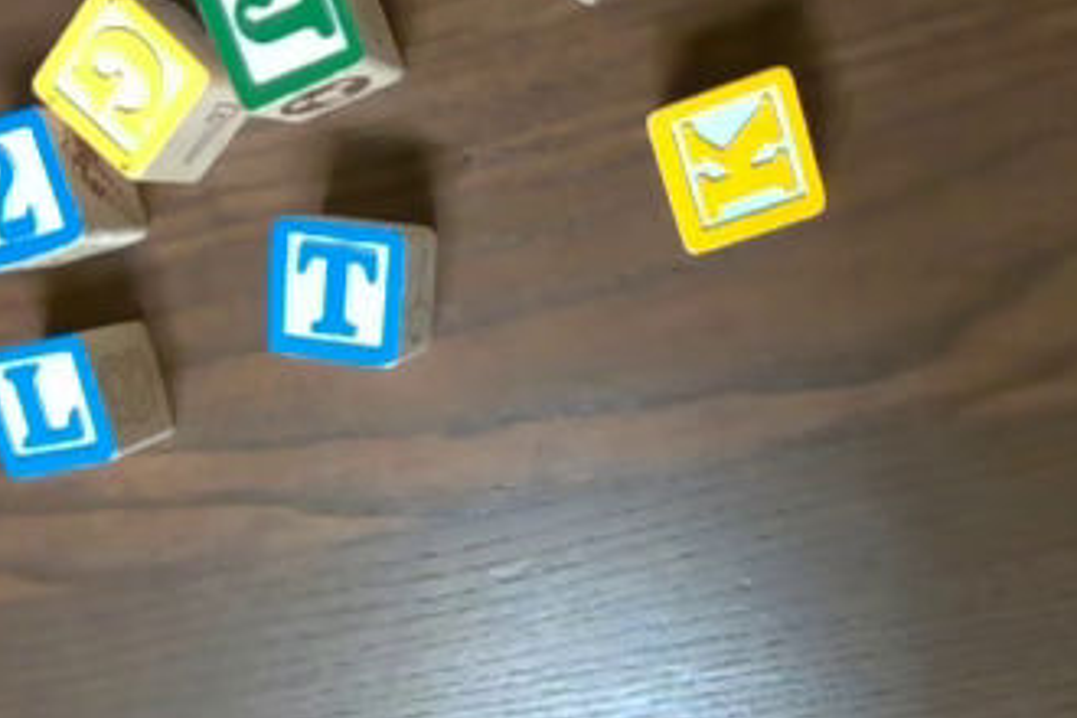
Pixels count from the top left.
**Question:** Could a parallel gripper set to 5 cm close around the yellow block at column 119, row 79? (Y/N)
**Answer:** Y

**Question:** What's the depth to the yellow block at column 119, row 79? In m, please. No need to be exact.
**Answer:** 0.23 m

